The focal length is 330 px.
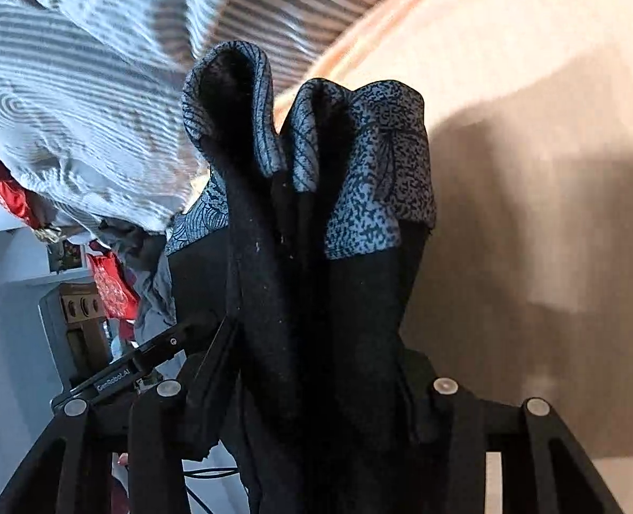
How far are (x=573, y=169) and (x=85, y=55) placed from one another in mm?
475

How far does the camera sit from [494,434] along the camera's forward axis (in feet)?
0.210

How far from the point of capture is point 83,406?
0.202 ft

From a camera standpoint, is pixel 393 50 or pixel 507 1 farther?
pixel 393 50

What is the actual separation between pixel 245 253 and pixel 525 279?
15.7 cm

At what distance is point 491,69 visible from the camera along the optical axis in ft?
0.507

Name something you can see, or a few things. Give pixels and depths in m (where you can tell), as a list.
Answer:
- peach cloth (581, 92)
- pants (313, 305): 0.099 m
- box (78, 321)

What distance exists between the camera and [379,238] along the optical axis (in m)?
0.084

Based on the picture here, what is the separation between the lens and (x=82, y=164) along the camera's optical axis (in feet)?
1.724

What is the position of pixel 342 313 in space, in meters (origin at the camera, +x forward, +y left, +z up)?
(0.091, -0.007, -0.016)

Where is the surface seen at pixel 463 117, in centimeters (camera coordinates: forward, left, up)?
(17.8, -9.4, 8.7)

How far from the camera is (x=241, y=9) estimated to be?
0.682 feet

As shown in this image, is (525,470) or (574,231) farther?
(574,231)

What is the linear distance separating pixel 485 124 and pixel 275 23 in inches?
7.57

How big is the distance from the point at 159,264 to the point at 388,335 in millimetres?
965

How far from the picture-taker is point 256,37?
244mm

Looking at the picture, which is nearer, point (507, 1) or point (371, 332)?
point (371, 332)

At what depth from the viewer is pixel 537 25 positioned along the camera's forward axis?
11.9 cm
